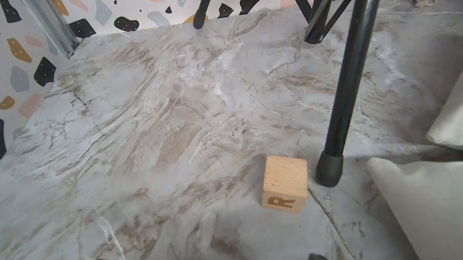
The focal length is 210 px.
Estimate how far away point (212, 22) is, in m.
0.361
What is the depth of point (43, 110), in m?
0.297
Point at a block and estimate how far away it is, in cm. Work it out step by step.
Position in the image: (286, 171)
Opposite edges: (264, 181), (307, 187)
Apparent size = √((307 − 264)² + (187 − 181)²) = 43 px
Real size ≈ 2.9 cm
Distance from the camera = focal length × real size ÷ apparent size = 210 × 2.9 ÷ 43 = 14.2 cm
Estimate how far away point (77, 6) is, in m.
0.375
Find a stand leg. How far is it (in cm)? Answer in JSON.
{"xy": [329, 167], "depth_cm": 15.7}
